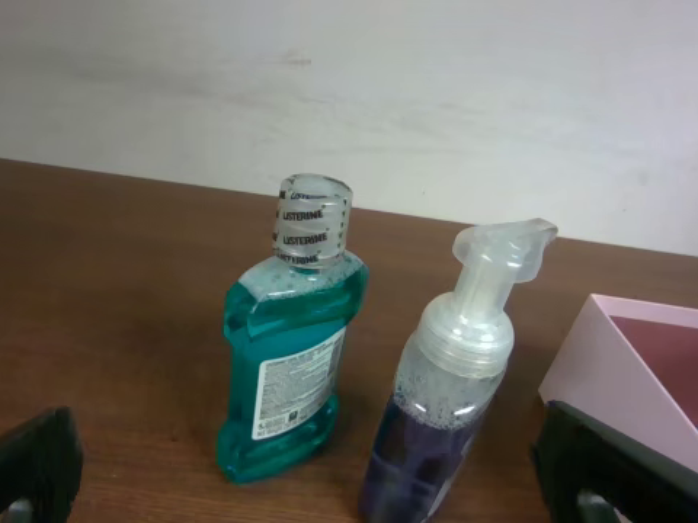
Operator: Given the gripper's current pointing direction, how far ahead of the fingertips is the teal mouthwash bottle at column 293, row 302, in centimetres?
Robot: Roughly 10.5 centimetres.
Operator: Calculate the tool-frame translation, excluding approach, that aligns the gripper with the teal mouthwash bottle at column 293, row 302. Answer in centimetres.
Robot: 0.8 centimetres left; 3.4 centimetres down.
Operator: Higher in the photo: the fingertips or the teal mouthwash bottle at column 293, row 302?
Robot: The teal mouthwash bottle at column 293, row 302.
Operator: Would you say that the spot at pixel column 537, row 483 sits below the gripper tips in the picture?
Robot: Yes.
